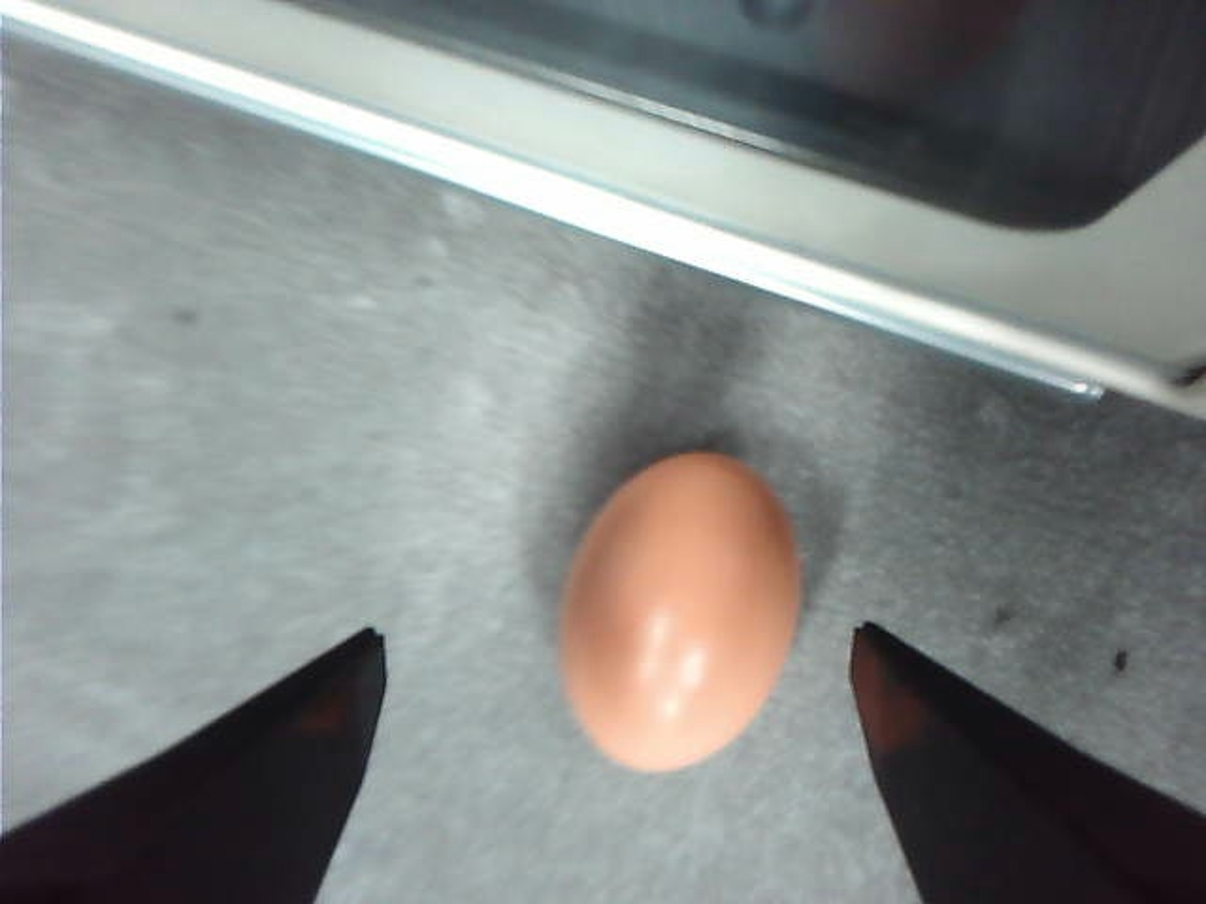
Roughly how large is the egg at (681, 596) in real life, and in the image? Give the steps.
True size ≈ 5.7 cm
Edges: (681, 454), (681, 767)
Apparent size = 767 − 454 = 313 px
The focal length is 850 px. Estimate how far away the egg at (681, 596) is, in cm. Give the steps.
Distance = focal length × true size ÷ apparent size = 850 × 5.7 ÷ 313 = 15.5 cm
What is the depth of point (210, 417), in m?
0.199
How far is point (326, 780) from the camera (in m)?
0.102
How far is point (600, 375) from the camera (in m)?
0.190
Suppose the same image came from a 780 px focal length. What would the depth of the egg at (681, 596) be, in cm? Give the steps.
Distance = focal length × true size ÷ apparent size = 780 × 5.7 ÷ 313 = 14.2 cm
